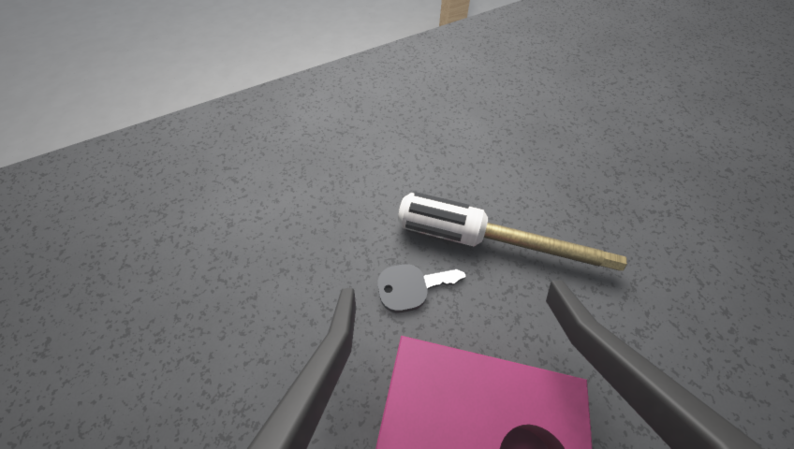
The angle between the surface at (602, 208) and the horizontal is 0 deg.
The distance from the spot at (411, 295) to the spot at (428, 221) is 4 cm.
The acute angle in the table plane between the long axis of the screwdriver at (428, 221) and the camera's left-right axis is 17 deg.
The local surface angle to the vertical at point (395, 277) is 90 deg.
